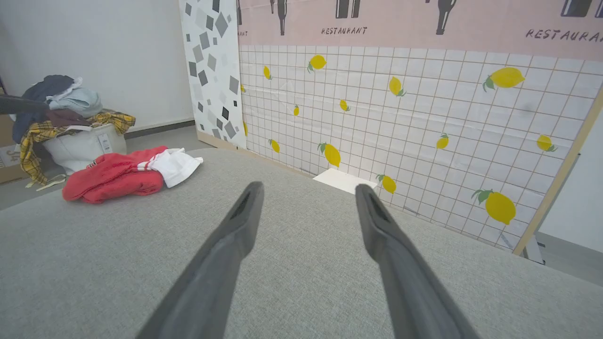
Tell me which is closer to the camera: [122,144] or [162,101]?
[122,144]

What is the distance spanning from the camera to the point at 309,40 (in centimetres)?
89.8

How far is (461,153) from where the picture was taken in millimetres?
706

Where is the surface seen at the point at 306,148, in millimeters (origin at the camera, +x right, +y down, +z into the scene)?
(23, -96, 1086)

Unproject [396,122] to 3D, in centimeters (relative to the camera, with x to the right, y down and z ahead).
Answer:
(32.6, -15.8, 79.6)

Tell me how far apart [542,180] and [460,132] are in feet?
0.785

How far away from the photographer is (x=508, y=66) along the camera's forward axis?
0.576m

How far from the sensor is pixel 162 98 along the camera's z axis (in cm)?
182.0

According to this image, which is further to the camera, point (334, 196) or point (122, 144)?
point (122, 144)

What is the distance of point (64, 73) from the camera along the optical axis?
52.83 inches

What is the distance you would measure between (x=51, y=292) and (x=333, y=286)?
0.287 metres

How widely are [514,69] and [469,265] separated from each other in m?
0.585

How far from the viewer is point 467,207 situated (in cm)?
74.2

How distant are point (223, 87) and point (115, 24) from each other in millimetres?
911

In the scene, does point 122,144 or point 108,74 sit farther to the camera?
point 108,74

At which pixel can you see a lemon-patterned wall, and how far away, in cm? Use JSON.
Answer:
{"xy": [423, 117], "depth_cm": 74.0}

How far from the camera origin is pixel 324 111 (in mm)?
959

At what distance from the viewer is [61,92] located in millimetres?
1107
